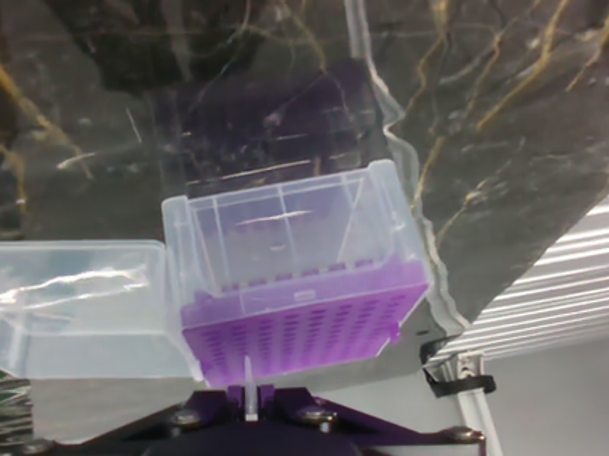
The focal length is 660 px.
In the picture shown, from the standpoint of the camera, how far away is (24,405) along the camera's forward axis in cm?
48.5

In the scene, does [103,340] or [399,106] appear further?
[103,340]

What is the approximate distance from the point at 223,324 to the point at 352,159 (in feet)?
0.224

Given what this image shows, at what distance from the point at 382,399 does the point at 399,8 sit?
0.705m

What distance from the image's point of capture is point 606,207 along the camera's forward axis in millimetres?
332

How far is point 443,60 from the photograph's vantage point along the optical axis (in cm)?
17.6

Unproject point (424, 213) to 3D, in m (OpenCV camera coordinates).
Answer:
(0.051, -0.006, 0.284)

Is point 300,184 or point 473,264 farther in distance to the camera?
point 473,264

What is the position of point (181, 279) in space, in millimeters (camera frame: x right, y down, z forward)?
(-39, 16, 207)

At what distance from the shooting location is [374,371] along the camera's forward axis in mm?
707

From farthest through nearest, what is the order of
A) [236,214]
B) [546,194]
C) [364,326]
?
1. [546,194]
2. [364,326]
3. [236,214]

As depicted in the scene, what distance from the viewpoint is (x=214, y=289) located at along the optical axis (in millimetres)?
205

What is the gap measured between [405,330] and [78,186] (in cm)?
37.0

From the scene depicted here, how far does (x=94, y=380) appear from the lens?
45.4cm

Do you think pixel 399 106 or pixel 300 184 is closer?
pixel 399 106

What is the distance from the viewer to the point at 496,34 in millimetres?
171

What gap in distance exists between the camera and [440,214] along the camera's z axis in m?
0.289

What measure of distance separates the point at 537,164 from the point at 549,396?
64.3 cm

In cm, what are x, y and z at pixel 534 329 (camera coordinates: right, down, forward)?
(21.8, 9.6, 65.0)

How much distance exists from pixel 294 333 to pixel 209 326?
43 mm

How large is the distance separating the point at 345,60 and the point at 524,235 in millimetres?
212

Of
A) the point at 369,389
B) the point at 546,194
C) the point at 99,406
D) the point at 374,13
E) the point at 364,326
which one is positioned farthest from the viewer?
the point at 369,389

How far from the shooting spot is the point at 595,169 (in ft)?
0.915
